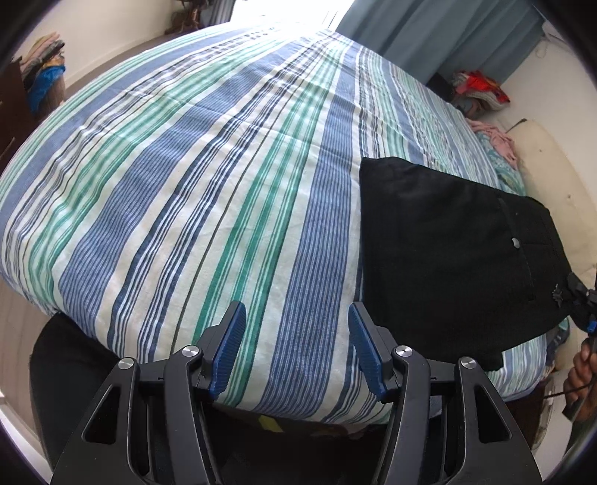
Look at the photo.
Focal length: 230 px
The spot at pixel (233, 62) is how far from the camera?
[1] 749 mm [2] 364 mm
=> 2
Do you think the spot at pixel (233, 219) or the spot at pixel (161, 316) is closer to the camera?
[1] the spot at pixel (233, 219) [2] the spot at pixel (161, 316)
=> 2
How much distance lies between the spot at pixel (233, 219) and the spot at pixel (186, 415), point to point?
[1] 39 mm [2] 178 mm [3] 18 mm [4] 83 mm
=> 2
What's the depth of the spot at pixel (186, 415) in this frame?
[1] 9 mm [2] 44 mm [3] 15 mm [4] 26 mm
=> 2
